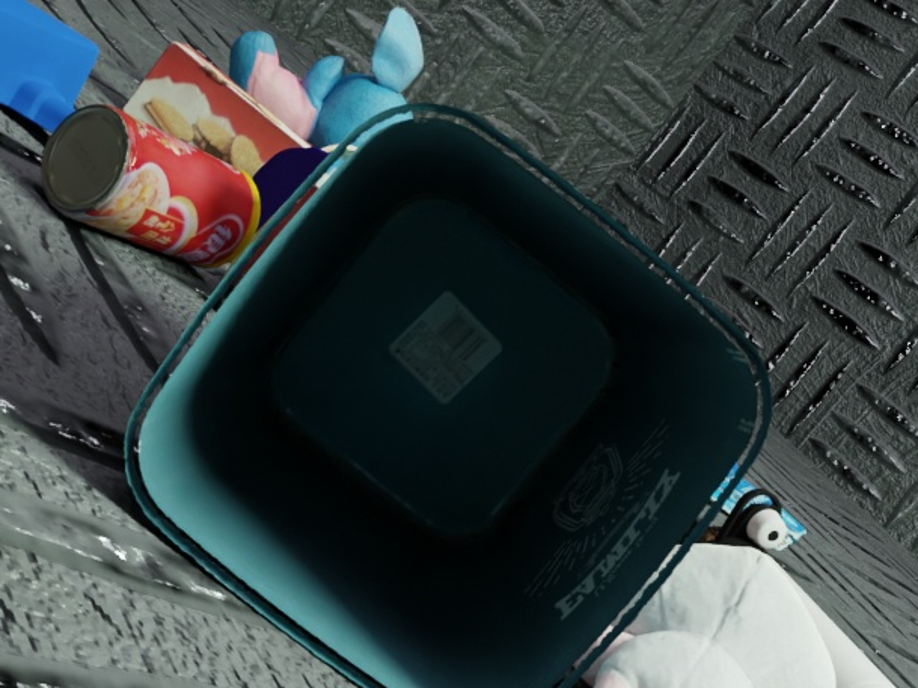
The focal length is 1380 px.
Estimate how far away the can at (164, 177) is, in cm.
81.0
